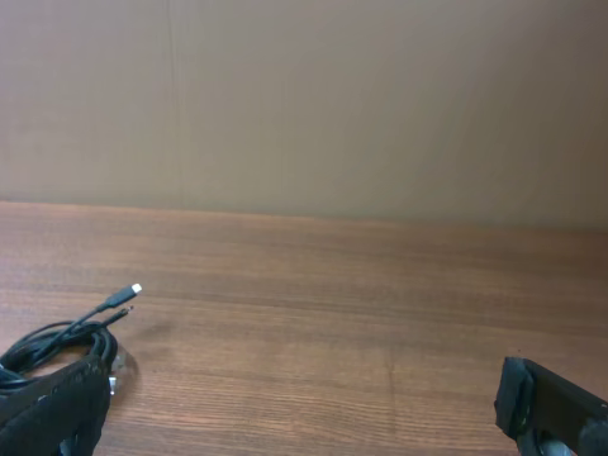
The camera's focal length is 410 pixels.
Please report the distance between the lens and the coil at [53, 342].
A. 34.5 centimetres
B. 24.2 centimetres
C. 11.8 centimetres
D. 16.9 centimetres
A
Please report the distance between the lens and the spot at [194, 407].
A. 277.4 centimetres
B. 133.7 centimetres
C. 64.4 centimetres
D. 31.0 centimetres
D
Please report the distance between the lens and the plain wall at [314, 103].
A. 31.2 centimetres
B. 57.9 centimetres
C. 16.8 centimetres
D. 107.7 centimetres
B
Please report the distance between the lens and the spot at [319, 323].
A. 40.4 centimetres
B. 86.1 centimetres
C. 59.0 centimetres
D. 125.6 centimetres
A
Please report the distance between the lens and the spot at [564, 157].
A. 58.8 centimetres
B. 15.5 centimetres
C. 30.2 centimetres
A
